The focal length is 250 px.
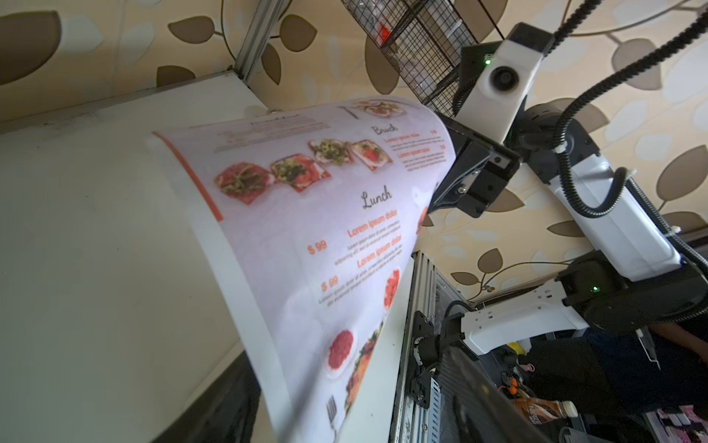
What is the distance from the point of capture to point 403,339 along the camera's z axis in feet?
1.979

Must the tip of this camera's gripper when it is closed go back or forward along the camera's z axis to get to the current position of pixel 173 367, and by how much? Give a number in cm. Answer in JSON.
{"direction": "forward", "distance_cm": 21.4}

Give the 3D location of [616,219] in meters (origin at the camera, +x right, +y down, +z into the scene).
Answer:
(0.310, -0.003, 0.289)

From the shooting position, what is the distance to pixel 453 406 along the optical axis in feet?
0.296

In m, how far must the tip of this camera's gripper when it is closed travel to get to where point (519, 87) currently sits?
0.226

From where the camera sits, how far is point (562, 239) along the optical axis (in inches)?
26.53

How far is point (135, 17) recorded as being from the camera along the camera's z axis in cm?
36.6

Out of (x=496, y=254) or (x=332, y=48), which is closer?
(x=332, y=48)

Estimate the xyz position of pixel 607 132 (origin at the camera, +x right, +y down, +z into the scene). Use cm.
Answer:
(53.4, -17.6, 51.8)

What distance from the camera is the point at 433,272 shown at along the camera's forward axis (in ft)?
2.729

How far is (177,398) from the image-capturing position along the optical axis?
0.981ft

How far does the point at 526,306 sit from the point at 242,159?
50.7 centimetres

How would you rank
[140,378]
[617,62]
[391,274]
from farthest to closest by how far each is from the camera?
1. [617,62]
2. [140,378]
3. [391,274]

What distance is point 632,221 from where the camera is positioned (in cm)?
28.4

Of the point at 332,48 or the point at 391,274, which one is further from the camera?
the point at 332,48

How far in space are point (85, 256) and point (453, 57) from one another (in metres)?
0.664

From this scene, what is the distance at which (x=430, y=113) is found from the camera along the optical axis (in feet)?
0.558

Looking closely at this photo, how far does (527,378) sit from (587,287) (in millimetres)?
753

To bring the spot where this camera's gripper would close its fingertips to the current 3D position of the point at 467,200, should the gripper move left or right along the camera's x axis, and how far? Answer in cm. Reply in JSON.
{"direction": "right", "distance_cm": 12.5}

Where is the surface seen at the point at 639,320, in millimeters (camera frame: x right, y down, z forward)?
(373, 120, 320)

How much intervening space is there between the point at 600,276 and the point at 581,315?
6.2 centimetres

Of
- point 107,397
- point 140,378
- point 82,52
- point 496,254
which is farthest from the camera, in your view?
point 496,254

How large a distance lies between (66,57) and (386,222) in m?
0.499

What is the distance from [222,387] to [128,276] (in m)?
0.355

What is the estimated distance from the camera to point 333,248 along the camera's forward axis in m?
0.082

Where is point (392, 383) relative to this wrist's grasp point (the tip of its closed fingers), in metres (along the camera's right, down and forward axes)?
(0.083, 0.268, 0.423)

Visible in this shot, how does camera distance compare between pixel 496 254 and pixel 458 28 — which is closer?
pixel 458 28
